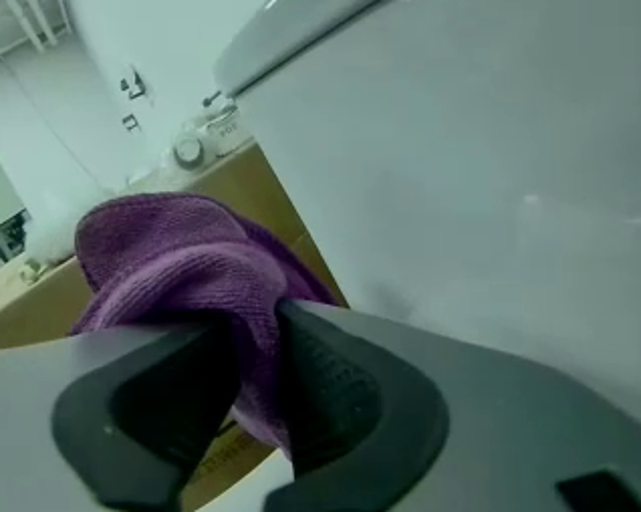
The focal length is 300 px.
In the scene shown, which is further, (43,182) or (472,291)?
(43,182)

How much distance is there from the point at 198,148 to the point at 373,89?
328 millimetres

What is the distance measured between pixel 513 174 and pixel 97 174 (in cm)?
368.3

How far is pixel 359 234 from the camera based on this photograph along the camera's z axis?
17.5 centimetres

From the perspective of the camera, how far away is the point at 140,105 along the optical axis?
1.622 m

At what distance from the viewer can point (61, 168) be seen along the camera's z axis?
98.18 inches

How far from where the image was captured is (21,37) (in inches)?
68.48

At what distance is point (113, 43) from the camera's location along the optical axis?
1.098m

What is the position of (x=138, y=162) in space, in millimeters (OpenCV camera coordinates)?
(-2026, -941, 2915)

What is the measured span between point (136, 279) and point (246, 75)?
113mm

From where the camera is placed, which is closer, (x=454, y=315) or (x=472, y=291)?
(x=472, y=291)

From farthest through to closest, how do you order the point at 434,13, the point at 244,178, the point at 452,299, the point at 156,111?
the point at 156,111 > the point at 244,178 > the point at 452,299 > the point at 434,13

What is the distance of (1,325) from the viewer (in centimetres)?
20.2

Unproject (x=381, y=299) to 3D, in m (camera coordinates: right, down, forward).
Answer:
(0.040, 0.029, 0.215)

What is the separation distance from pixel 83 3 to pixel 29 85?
2.013 metres

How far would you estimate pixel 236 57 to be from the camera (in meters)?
0.128

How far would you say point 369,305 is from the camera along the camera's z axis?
239 millimetres
